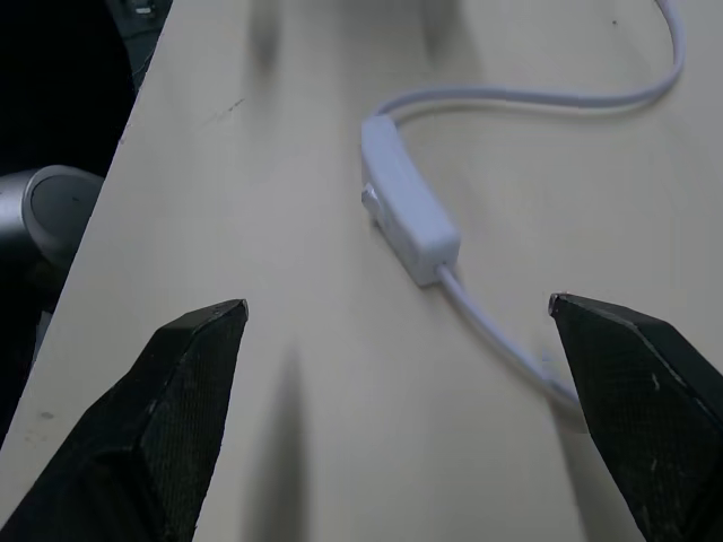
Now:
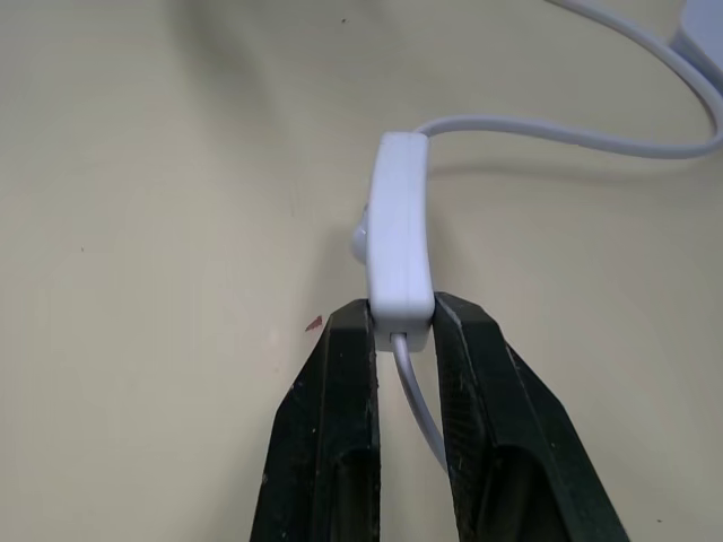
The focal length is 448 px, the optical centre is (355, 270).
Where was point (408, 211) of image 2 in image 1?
moved
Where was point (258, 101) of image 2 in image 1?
[508, 69]
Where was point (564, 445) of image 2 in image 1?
on the gripper
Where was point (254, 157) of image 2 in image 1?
[500, 121]
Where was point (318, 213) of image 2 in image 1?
[564, 194]
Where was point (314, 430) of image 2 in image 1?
on the gripper
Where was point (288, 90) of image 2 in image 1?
[541, 67]
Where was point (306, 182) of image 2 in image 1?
[554, 160]
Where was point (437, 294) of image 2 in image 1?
on the gripper
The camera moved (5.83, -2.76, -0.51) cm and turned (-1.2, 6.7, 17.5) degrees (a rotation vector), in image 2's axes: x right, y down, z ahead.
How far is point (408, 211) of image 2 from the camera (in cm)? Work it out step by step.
In image 1: it moved, so can't triangulate
Depth by eye ≈ 10.0 cm
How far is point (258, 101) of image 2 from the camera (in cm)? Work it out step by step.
In image 1: (508, 69)
Lens distortion: small
Without the rotation = (508, 69) rotated by (1.2, -6.7, -17.5) degrees = (387, 34)
Shift in x = 387 − 258 = 129 px
Pixels from centre = 387 − 355 = 32 px
Depth = (focal length × move right − pixels from centre × move ahead) / shift = (448 × 5.83 − 32 × (-0.51)) / 129 = (2611.84 − (-16.32)) / 129 = 2628.16 / 129 = 20.4 cm
